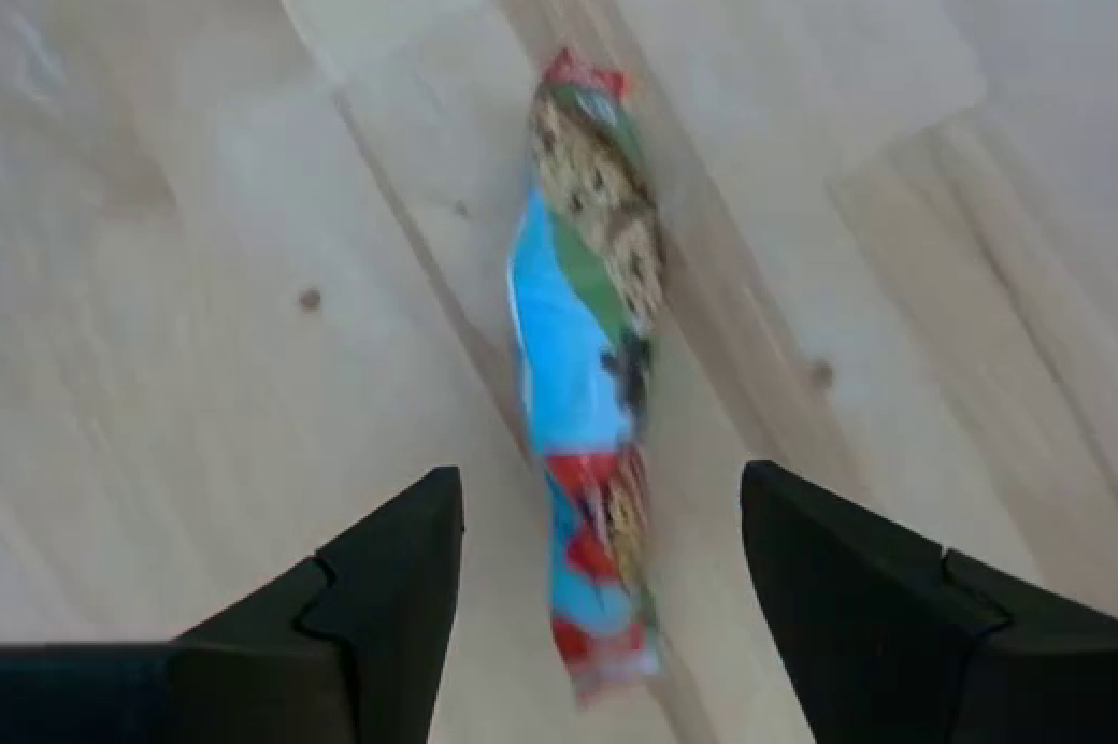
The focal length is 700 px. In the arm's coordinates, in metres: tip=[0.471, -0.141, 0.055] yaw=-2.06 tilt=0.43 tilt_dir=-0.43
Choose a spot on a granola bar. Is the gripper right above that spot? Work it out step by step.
Granola bar: pixel (588, 368)
Where the gripper would land: (589, 474)
Gap right in the picture ~ 0.000 m
Gap up in the picture ~ 0.021 m
Picture right, in the arm's axes = (cos(yaw), sin(yaw)) = (cos(-2.06), sin(-2.06)) = (-0.470, -0.883)
Picture up, in the arm's axes = (-sin(yaw), cos(yaw)) = (0.883, -0.470)
Move = gap right * picture right + gap up * picture up = 0.000 * (-0.470, -0.883) + 0.021 * (0.883, -0.470) = (0.019, -0.010) m
Goal = tip + move = (0.471, -0.141) + (0.019, -0.010) = (0.490, -0.151) m
Distance to move = sqrt(0.019**2 + (-0.010)**2) = 0.021 m
Lined up (within 0.02 m)? 0.021 >= 0.02, so no
